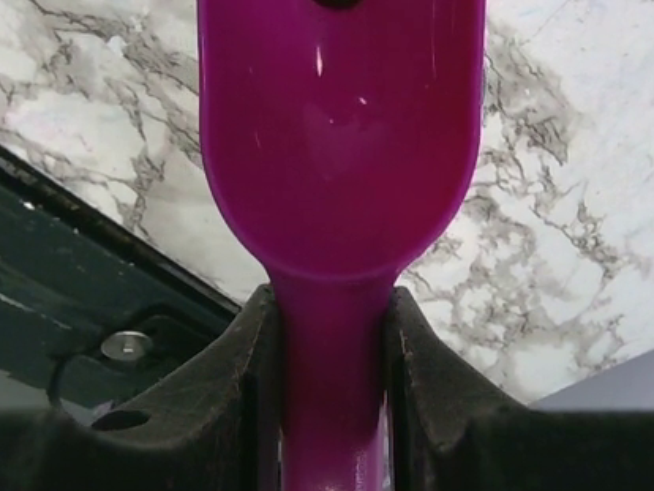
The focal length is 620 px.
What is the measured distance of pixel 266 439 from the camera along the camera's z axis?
4.05 inches

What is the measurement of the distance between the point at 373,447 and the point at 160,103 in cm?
19.1

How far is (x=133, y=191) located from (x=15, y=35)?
9.0 centimetres

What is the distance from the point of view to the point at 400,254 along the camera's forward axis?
12.3 cm

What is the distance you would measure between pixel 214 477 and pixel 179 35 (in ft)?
0.692

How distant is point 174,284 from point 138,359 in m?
0.070

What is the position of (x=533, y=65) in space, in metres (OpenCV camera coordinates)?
(0.098, -0.085, 0.283)

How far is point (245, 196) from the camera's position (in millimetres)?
126

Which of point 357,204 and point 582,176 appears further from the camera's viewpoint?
point 582,176

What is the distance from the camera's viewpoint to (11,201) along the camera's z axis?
0.298 meters

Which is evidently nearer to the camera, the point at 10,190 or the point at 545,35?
the point at 545,35

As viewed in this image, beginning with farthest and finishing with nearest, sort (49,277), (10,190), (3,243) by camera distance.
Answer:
(49,277) → (3,243) → (10,190)

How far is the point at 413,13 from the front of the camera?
0.116 metres

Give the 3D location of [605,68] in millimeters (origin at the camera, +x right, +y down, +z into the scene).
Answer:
(137, -87, 291)

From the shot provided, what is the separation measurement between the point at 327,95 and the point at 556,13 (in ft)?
0.622

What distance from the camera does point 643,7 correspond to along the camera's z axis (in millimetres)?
267

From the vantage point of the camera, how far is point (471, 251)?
0.386 metres

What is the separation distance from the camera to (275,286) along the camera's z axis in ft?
0.422

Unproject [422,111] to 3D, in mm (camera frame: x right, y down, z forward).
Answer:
(19, -26, 120)

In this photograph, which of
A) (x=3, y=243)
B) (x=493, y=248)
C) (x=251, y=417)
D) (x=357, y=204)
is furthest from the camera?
(x=493, y=248)

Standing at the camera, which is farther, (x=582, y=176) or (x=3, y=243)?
(x=582, y=176)

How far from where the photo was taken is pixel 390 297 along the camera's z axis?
0.420 feet

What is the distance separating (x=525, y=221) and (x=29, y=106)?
27.2cm
